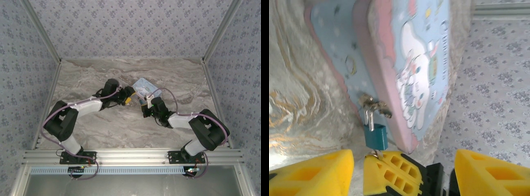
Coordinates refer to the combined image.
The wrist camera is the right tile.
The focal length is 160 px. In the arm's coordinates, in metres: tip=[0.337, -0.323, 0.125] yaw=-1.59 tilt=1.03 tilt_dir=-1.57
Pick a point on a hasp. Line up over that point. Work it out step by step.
Hasp: at (377, 105)
Spot straight below the gripper: (300, 111)
Offset right in the image ≈ 0.038 m
Offset up in the image ≈ 0.004 m
Image right, in the arm's axes = (cos(yaw), sin(yaw)) = (cos(-1.59), sin(-1.59)) = (-0.019, -1.000)
Image up, in the arm's axes = (-sin(yaw), cos(yaw)) = (1.000, -0.019)
Move = offset right * image right + offset up * image up = 0.038 * (-0.019, -1.000) + 0.004 * (1.000, -0.019) = (0.003, -0.038) m
Target = tip + move = (0.337, -0.323) + (0.003, -0.038) = (0.340, -0.361) m
Distance to move = sqrt(0.003^2 + (-0.038)^2) = 0.038 m
Lined up to begin with (within 0.02 m)? 0.038 >= 0.02, so no
